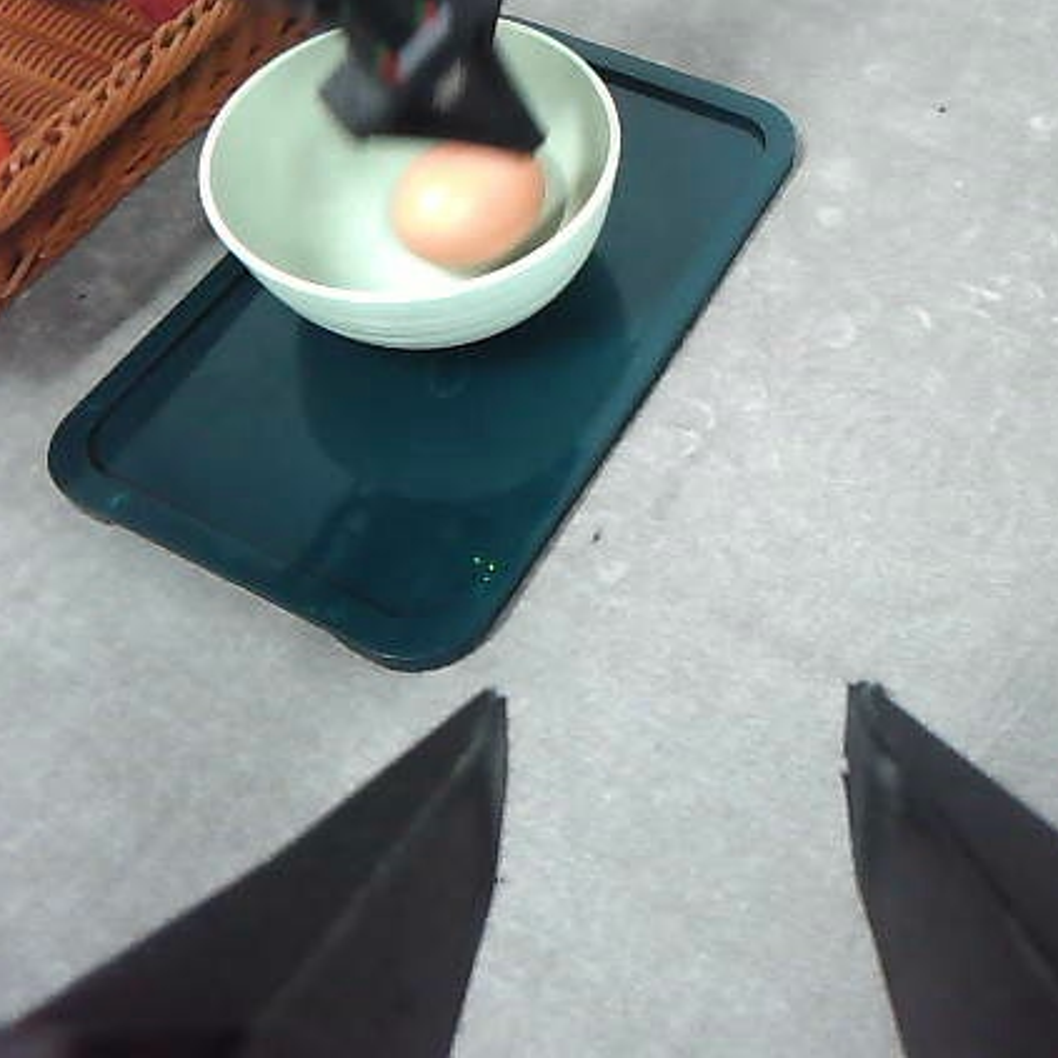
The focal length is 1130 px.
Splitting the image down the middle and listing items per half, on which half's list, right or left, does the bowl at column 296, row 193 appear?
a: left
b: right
a

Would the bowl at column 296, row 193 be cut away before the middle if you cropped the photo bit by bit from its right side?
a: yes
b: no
b

